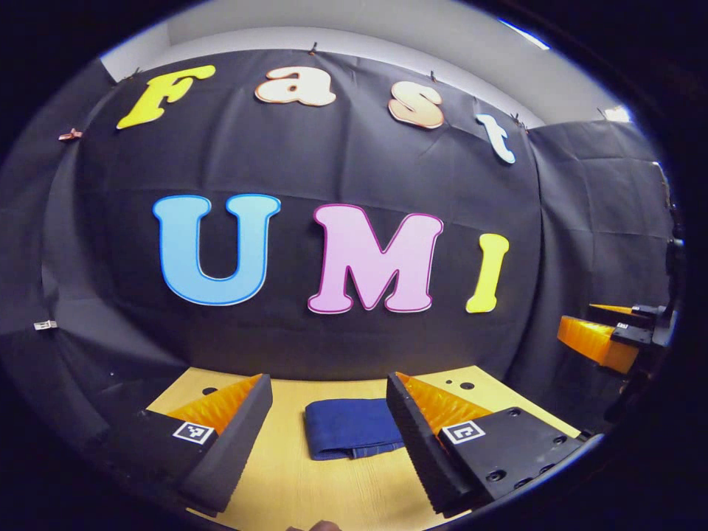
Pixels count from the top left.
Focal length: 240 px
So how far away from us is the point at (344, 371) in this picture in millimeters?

About 666 mm

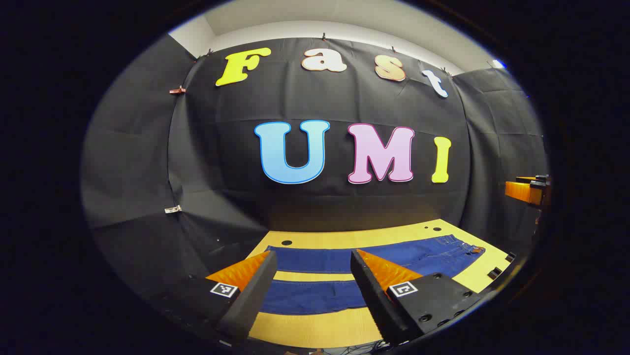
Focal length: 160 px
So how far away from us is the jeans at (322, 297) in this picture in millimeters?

About 342 mm

